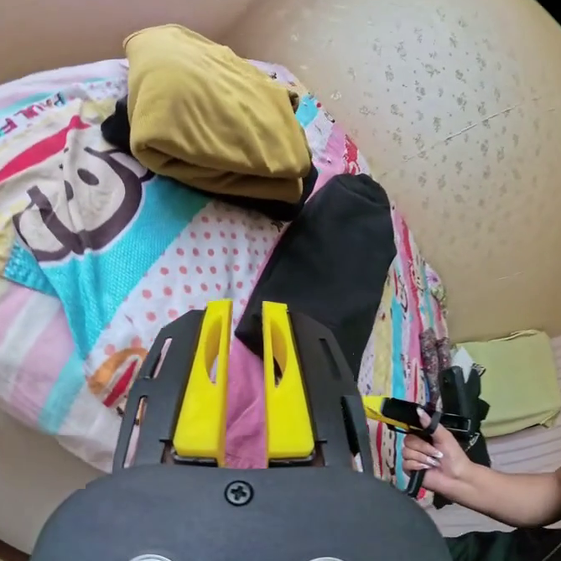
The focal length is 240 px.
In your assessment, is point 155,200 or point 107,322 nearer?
point 107,322

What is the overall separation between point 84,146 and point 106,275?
0.677 feet

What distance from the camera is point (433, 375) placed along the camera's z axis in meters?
0.96

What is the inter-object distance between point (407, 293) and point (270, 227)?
3.230 feet

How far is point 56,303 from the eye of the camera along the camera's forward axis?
152mm

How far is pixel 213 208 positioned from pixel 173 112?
0.537 ft

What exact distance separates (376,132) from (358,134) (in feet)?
0.44

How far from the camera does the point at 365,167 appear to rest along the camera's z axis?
1514 mm

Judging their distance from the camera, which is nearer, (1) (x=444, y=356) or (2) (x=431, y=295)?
(1) (x=444, y=356)

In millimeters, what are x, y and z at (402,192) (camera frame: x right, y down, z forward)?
(1015, -743, 1787)

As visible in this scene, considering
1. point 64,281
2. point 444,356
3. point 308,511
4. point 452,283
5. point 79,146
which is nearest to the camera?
point 308,511

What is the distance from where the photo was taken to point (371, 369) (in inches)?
22.29

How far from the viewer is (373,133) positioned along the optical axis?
155.7 cm

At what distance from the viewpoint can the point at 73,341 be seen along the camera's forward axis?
0.499 feet

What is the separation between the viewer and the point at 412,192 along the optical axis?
5.764 feet

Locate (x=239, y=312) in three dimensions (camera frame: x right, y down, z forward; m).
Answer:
(-0.058, 0.044, 0.327)

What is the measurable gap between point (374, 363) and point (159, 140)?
2.150 feet

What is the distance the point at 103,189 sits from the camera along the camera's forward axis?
236 mm

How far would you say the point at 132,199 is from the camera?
0.870ft

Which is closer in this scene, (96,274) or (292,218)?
(96,274)

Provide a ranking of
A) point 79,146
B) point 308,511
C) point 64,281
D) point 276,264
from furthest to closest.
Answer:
point 276,264, point 79,146, point 64,281, point 308,511

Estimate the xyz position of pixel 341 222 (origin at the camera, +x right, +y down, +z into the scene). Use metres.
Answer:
(0.180, -0.170, 0.678)

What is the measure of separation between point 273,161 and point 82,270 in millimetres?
300
